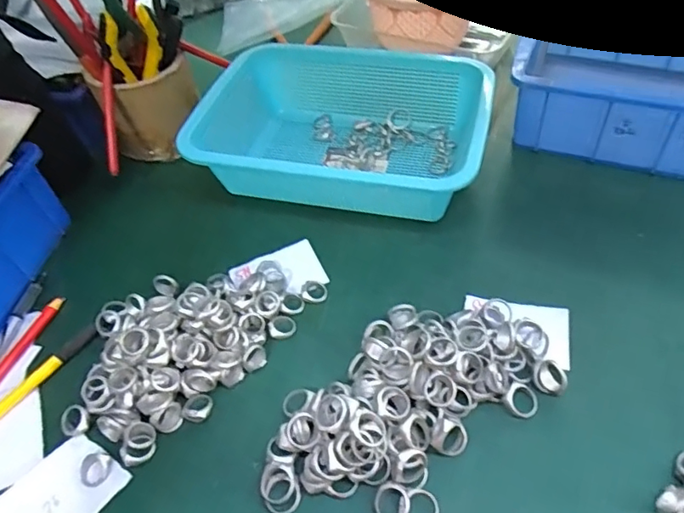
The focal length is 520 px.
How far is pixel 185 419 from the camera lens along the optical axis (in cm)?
37.4

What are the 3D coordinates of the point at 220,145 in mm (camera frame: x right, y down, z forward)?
(-120, -110, 521)

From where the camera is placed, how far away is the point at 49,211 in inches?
19.17

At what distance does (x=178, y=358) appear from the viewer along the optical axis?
0.38 m

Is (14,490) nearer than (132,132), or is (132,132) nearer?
(14,490)

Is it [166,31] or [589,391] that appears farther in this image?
[166,31]

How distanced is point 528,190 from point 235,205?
11.16 inches

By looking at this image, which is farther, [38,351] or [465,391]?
[38,351]

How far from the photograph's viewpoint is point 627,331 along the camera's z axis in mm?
382

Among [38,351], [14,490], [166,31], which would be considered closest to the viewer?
[14,490]

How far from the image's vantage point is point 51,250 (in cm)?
49.4

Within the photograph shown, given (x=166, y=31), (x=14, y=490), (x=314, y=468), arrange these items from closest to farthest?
1. (x=314, y=468)
2. (x=14, y=490)
3. (x=166, y=31)

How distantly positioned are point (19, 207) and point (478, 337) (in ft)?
1.28

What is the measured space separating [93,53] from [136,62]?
0.04m

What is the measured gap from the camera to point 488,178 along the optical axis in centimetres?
50.2

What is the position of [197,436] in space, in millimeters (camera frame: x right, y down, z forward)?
(-101, 126, 369)

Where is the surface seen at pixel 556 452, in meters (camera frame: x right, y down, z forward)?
(0.142, 0.130, 0.333)

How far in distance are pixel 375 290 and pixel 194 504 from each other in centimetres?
20.1

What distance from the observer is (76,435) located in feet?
1.24

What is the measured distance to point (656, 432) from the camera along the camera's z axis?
0.33 m

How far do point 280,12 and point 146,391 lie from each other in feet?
1.85

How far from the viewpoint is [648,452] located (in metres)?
0.32

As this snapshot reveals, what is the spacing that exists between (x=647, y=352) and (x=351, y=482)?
9.31 inches
